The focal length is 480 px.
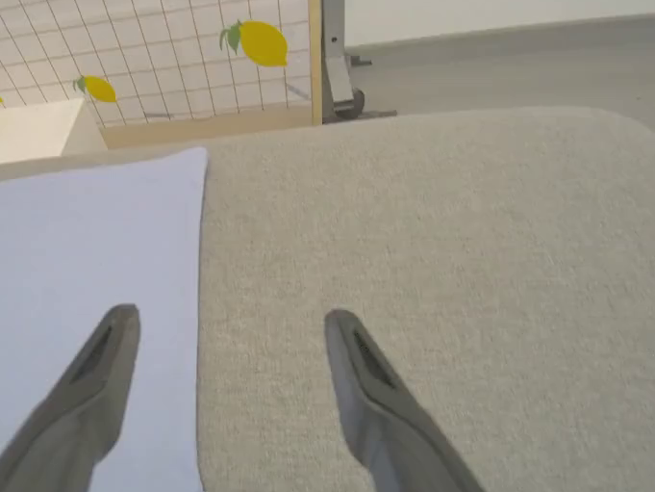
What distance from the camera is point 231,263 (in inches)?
13.84

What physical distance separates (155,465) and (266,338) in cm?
10.5

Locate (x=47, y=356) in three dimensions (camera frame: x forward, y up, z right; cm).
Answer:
(29.6, -7.7, -19.2)

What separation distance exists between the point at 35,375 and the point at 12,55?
0.817m

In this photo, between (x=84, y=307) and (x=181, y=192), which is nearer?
(x=84, y=307)

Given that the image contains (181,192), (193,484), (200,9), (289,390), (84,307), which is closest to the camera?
(193,484)

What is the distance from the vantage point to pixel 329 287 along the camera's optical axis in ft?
1.109

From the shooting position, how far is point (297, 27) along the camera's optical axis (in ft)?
2.841

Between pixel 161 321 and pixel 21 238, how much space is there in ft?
0.554

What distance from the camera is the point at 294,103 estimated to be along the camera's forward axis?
981 millimetres

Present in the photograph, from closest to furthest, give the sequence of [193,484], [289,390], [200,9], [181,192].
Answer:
1. [193,484]
2. [289,390]
3. [181,192]
4. [200,9]

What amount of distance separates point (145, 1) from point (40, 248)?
0.612 metres

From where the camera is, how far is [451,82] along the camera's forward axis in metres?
1.128

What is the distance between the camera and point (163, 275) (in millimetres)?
342

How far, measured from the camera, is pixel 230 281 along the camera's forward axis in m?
0.340

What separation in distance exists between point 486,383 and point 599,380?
0.210 ft

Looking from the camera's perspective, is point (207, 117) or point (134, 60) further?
point (207, 117)

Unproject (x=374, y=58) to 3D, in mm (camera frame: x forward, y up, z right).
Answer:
(1150, 421, 100)

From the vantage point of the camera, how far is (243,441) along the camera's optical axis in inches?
10.57

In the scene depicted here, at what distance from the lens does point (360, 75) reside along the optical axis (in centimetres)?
116.4

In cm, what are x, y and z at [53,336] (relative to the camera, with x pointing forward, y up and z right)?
(30.6, -6.4, -19.4)

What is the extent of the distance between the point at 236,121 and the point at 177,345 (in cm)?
77.0

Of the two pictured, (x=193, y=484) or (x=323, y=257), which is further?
(x=323, y=257)
